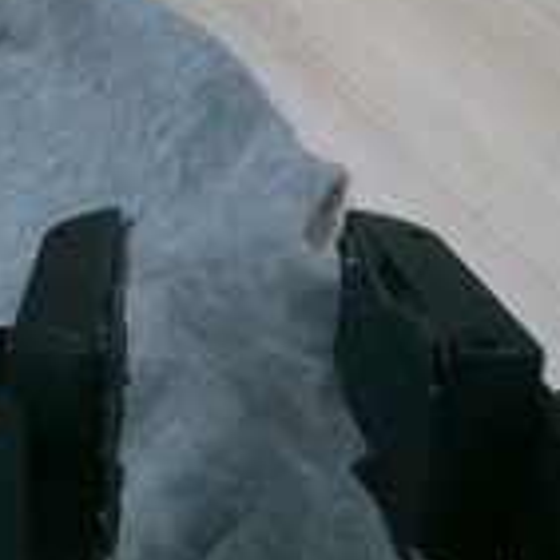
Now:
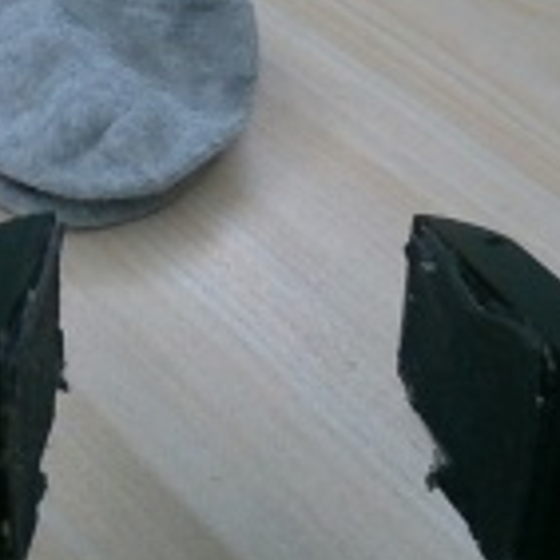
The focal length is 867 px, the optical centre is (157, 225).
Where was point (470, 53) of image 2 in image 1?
out of view
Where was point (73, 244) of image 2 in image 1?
hidden
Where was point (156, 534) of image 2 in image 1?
out of view
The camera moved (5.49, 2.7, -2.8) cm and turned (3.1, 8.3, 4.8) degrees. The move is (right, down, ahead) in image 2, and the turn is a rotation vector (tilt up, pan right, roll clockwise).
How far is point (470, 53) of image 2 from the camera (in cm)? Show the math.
Match in image 1: out of view, so can't triangulate
Estimated depth ≈ 20.8 cm
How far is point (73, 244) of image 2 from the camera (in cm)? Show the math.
Match in image 1: hidden, so can't triangulate
Estimated depth ≈ 17.9 cm
